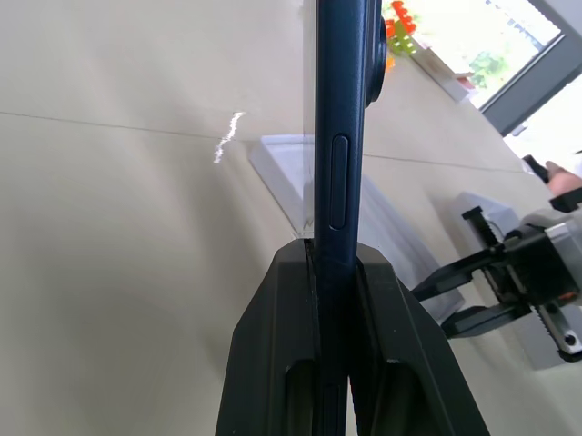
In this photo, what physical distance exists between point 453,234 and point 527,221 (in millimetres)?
110

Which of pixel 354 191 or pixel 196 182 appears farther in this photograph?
pixel 196 182

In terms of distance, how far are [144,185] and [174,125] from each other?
0.193 ft

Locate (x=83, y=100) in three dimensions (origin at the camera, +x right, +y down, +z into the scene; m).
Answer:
(-0.123, -0.072, 0.210)

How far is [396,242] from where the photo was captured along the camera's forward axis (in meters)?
0.291

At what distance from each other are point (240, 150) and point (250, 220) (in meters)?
0.061

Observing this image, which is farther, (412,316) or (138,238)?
(138,238)

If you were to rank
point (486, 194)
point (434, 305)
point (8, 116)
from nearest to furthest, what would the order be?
point (8, 116), point (434, 305), point (486, 194)

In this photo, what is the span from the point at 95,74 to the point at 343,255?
0.228 meters

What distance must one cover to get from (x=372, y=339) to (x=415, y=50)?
2.349 ft

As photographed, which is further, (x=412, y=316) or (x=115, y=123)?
(x=115, y=123)

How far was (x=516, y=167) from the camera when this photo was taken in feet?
2.103

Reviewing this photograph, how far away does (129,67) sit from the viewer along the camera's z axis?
9.74 inches

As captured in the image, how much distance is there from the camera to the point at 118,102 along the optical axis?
22.4 cm

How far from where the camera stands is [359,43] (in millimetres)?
68

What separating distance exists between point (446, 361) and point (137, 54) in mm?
282

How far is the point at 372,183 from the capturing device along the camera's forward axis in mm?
324

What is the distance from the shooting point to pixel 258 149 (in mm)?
266

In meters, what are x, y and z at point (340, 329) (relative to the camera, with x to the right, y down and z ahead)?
(0.010, 0.023, 0.076)

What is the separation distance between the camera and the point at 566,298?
0.211 metres

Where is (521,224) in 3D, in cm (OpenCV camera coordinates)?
(16.0, 0.2, 24.6)

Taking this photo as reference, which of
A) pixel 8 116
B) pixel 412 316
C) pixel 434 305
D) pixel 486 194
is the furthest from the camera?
pixel 486 194

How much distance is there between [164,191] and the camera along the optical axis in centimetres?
20.3
